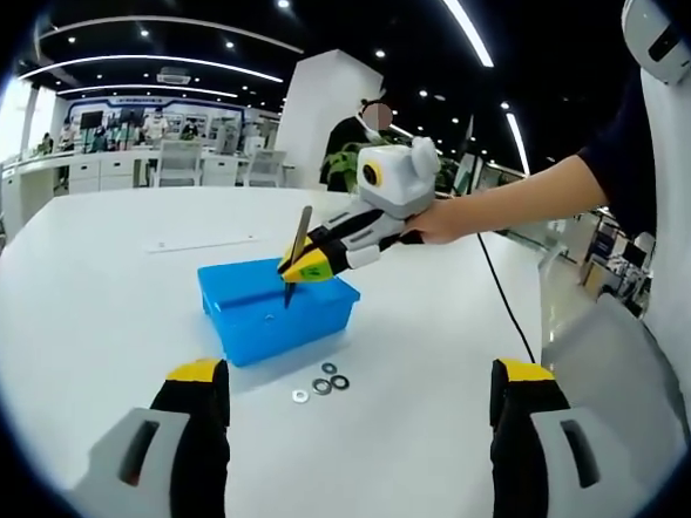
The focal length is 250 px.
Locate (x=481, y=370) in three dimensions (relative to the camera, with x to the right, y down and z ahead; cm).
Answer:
(17.7, 15.0, 26.7)

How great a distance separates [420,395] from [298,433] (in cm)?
13.2

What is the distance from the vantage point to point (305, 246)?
0.251 meters

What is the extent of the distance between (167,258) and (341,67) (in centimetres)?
356.8

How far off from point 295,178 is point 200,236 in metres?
2.939

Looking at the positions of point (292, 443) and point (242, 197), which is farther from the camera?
point (242, 197)

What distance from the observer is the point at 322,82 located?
276.4cm

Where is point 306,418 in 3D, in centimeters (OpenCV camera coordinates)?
(-3.5, 13.7, 17.8)

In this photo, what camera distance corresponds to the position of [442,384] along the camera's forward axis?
0.241 meters

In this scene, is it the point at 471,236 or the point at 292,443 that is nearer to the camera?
the point at 292,443

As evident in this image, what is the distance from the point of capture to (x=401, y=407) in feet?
0.679

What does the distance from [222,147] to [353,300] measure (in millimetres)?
3330

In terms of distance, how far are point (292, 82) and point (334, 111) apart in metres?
1.082

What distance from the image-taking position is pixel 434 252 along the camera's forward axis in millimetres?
726

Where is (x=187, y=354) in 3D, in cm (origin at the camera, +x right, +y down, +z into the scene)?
(-16.1, 9.7, 20.0)

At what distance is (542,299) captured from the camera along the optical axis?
55.3 centimetres

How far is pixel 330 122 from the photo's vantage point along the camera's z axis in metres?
2.992

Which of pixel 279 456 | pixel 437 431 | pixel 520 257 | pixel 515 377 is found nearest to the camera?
pixel 515 377

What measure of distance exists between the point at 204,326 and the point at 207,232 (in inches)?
11.94

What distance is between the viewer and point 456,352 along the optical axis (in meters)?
0.300

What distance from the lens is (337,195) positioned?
1.329 meters

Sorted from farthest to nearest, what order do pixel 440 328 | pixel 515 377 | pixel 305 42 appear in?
pixel 305 42, pixel 440 328, pixel 515 377

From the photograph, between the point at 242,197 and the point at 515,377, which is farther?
the point at 242,197
